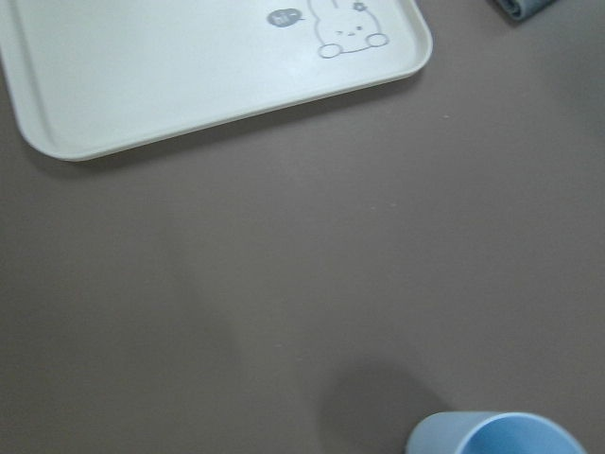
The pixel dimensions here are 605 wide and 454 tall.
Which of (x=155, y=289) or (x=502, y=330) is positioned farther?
(x=502, y=330)

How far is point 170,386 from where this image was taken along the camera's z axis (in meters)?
0.260

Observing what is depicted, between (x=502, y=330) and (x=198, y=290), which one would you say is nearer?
(x=198, y=290)

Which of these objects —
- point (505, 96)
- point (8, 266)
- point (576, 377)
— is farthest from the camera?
point (505, 96)

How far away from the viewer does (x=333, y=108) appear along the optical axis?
327mm

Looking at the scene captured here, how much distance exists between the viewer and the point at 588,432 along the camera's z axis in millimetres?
291

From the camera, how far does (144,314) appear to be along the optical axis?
268mm

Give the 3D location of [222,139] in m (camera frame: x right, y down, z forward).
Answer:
(-0.056, -0.063, 0.307)

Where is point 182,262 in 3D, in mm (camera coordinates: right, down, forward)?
(-76, 21, 280)

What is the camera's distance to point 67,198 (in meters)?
0.280

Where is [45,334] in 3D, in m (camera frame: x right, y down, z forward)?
(-0.151, 0.061, 0.257)

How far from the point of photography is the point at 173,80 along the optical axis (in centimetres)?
30.9

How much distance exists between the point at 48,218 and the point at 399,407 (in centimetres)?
25.0

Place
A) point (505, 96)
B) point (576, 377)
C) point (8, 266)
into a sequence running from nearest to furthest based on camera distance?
point (8, 266) < point (576, 377) < point (505, 96)

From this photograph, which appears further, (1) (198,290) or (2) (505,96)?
(2) (505,96)

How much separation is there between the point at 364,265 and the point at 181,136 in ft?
0.504

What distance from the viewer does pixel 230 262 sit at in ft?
0.934

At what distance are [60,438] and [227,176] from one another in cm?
18.3

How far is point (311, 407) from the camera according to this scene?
269mm

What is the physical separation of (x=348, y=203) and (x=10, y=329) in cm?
22.2

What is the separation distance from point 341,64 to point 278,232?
14.0 centimetres

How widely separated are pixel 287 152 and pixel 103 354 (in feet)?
0.574

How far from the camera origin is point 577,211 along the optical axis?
33.5 cm
